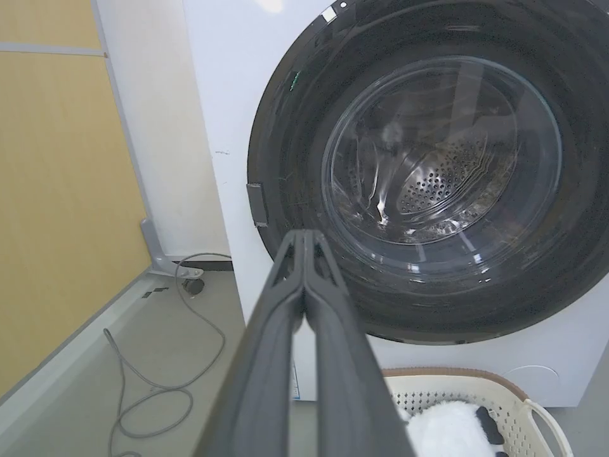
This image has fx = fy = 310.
**Which is closest to the camera between point (x=593, y=296) and point (x=187, y=155)?**
Point (x=593, y=296).

**camera to point (x=66, y=118) distance pls**
Roughly 79.4 cm.

**depth from camera for point (x=9, y=173)**
Roughly 66.7 cm.

**Point (x=518, y=29) is how far from the camera?**
Roughly 29.5 cm.

**What's the distance to point (x=188, y=174) from the camera position?**
Roughly 105.9 cm.

